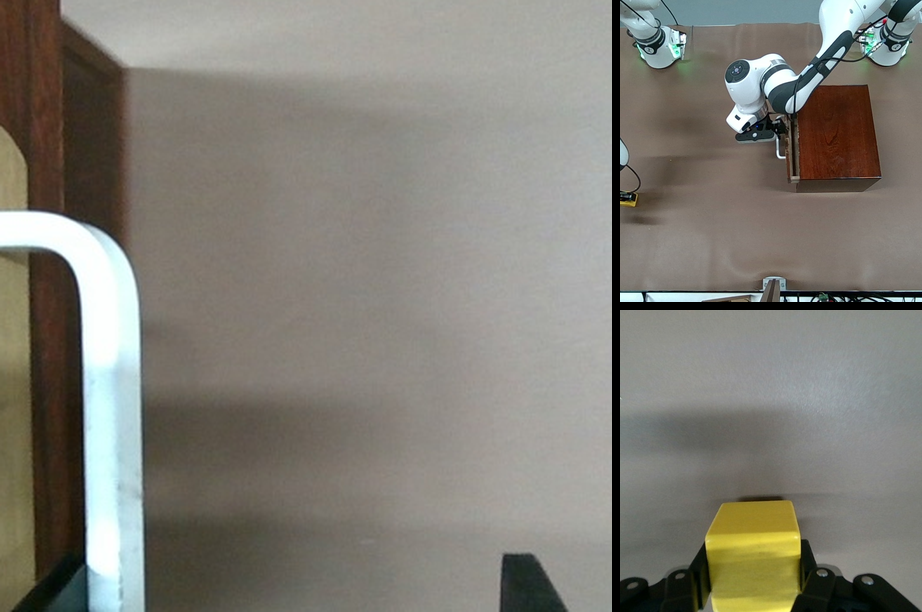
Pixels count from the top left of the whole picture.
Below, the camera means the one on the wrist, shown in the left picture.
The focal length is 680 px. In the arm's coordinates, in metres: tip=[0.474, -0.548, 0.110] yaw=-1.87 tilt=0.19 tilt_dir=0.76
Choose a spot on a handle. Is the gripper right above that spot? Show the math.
Handle: pixel (110, 496)
Where the gripper would land: (370, 494)
Offset right in the image: about -0.030 m
Offset up in the image: about 0.034 m
Image right, in the arm's axes = (cos(yaw), sin(yaw)) = (cos(-1.87), sin(-1.87)) = (-0.295, -0.956)
Image up, in the arm's axes = (-sin(yaw), cos(yaw)) = (0.956, -0.295)
Move = offset right * image right + offset up * image up = -0.030 * (-0.295, -0.956) + 0.034 * (0.956, -0.295) = (0.041, 0.019) m
New position = tip + move = (0.474, -0.548) + (0.041, 0.019) = (0.515, -0.529) m
Distance to move = sqrt(0.041^2 + 0.019^2) = 0.045 m
Lined up (within 0.02 m)? 0.045 >= 0.02, so no
